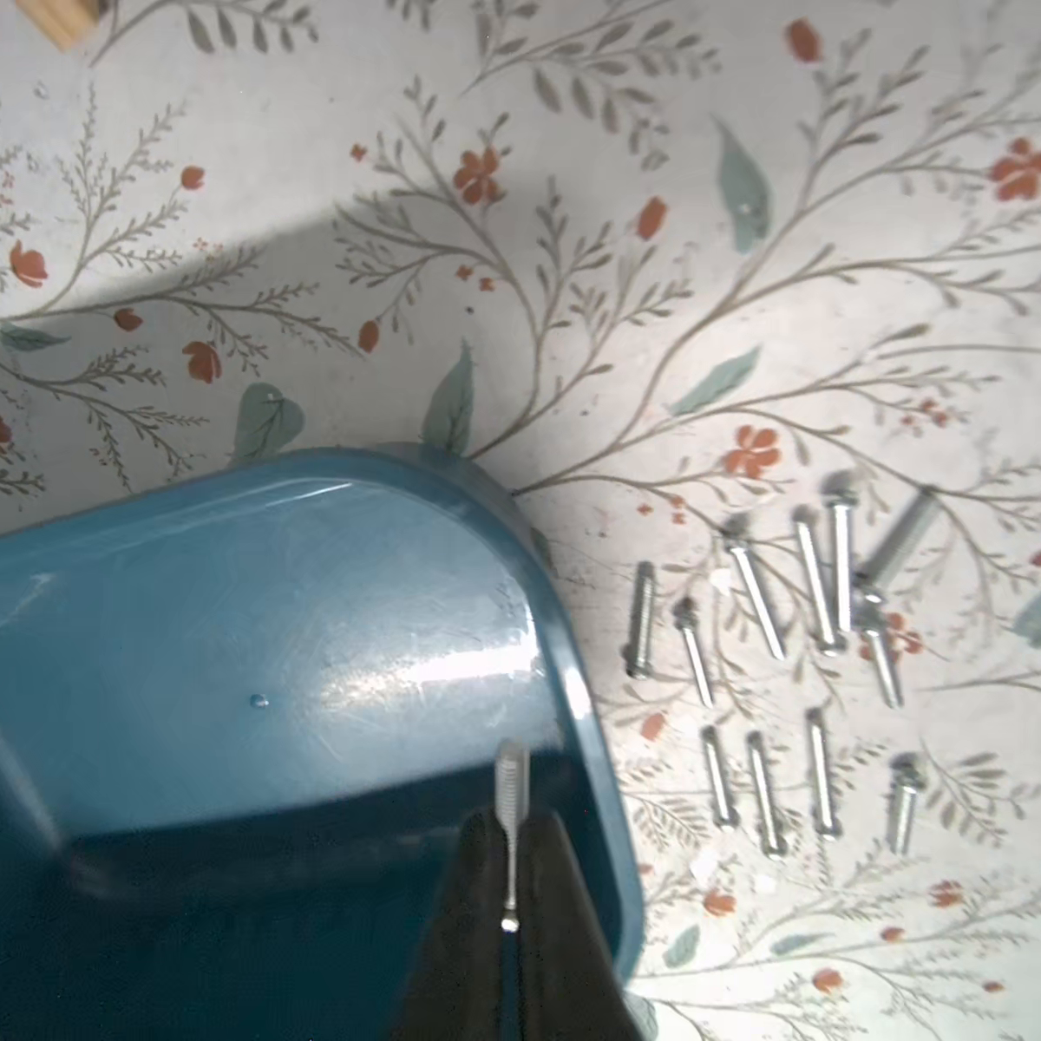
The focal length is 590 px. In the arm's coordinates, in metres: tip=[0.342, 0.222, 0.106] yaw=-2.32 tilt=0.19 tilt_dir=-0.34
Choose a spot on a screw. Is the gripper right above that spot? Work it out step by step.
Screw: pixel (904, 768)
Going straight down, the gripper lands at: (549, 583)
Offset right in the picture ≈ 0.122 m
Offset up in the picture ≈ -0.060 m
Picture right, in the arm's axes = (cos(yaw), sin(yaw)) = (cos(-2.32), sin(-2.32)) = (-0.681, -0.732)
Picture up, in the arm's axes = (-sin(yaw), cos(yaw)) = (0.732, -0.681)
Move = offset right × picture right + offset up × picture up = 0.122 × (-0.681, -0.732) + (-0.060) × (0.732, -0.681) = (-0.127, -0.048) m
Goal = tip + move = (0.342, 0.222) + (-0.127, -0.048) = (0.215, 0.174) m
Length of the move = √((-0.127)² + (-0.048)²) = 0.136 m
Lined up (within 0.02 m)? 0.136 ≥ 0.02, so no
